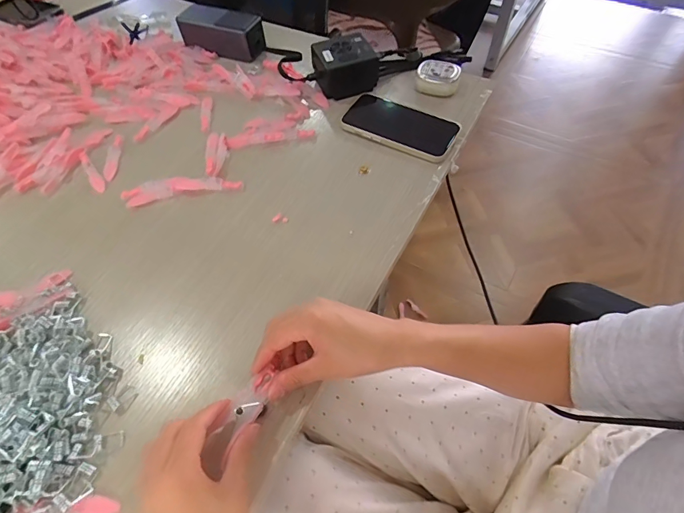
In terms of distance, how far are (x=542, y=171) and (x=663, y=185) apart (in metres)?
0.47

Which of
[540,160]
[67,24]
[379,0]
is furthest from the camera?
[540,160]

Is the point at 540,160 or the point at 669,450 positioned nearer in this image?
the point at 669,450

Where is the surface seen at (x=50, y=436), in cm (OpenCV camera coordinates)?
(-23.2, 14.3, 31.5)

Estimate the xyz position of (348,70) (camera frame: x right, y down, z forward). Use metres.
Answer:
(0.009, -0.243, 0.520)

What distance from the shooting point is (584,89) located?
179.9 centimetres

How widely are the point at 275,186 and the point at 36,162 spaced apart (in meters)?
0.29

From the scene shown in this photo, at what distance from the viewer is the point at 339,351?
0.31 m

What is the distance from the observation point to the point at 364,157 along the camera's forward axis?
49.0 centimetres

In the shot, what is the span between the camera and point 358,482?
1.239ft

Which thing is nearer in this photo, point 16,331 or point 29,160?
point 16,331

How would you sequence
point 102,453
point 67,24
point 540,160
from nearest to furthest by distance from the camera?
point 102,453, point 67,24, point 540,160

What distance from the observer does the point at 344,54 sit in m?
0.52

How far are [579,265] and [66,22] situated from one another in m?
1.44

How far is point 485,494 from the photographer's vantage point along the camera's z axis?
1.460 feet

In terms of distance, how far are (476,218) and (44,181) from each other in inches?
47.35

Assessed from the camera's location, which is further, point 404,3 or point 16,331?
point 404,3

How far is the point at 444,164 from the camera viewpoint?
47.1 cm

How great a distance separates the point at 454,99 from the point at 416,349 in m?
0.38

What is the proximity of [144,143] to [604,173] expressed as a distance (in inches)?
63.03

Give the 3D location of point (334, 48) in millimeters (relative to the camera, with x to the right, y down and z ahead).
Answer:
(-10, -277, 529)

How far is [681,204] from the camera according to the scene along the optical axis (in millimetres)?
1464

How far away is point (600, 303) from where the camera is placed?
0.51m
